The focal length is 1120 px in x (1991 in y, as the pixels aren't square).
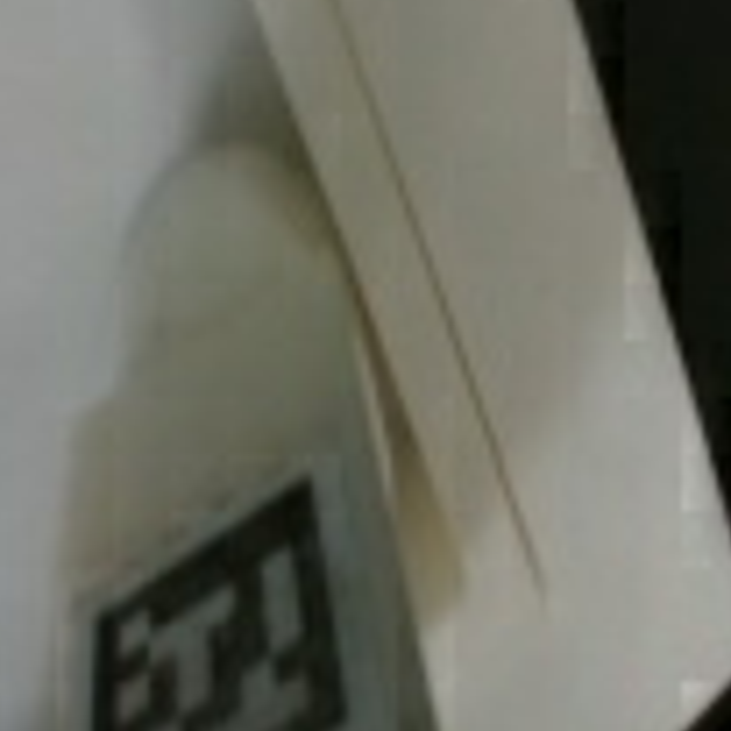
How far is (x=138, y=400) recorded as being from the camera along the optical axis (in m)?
0.115

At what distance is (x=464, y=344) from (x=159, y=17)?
44 millimetres

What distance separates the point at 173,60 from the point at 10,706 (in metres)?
0.058

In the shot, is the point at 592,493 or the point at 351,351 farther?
the point at 592,493

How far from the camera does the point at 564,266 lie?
0.406 ft

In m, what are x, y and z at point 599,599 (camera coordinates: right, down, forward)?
(0.028, 0.016, 0.136)

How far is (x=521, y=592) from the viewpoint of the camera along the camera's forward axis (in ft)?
0.440

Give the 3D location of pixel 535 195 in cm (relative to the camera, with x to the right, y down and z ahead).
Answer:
(1.8, -1.0, 12.1)

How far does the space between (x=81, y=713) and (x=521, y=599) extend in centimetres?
5.9

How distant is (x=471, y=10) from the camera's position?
0.376 ft

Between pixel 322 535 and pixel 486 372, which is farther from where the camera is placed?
pixel 486 372

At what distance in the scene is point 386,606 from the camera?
0.284 feet

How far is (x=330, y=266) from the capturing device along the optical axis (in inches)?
4.62

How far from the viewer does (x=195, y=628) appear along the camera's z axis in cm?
9.3

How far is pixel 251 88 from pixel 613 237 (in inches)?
1.77

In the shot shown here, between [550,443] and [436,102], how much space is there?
0.090 ft

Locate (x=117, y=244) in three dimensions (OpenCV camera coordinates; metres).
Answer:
(-0.032, -0.009, 0.141)

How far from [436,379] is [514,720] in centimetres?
2.9

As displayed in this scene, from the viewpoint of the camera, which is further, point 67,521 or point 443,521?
point 443,521

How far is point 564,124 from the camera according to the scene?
119 mm

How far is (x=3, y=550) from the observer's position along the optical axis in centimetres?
14.9
